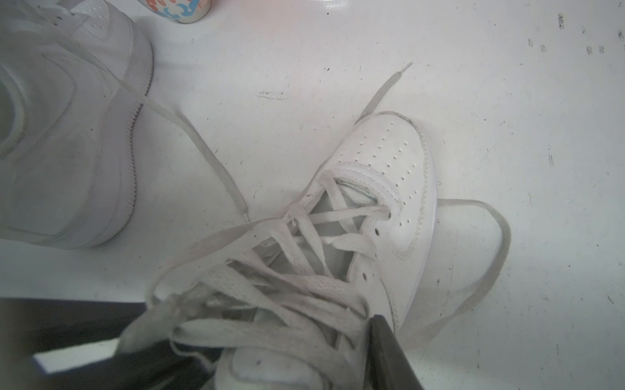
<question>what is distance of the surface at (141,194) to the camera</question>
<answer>0.225 metres</answer>
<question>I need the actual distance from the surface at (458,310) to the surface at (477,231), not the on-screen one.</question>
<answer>0.061 metres</answer>
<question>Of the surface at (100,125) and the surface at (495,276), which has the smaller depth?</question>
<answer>the surface at (495,276)</answer>
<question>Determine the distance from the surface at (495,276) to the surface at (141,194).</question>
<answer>0.331 metres</answer>
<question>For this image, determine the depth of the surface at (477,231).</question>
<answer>0.179 metres</answer>
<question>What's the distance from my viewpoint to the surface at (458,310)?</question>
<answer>0.164 metres</answer>
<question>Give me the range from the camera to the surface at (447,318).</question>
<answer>0.163 metres</answer>
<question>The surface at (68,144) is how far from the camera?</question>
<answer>0.177 metres</answer>
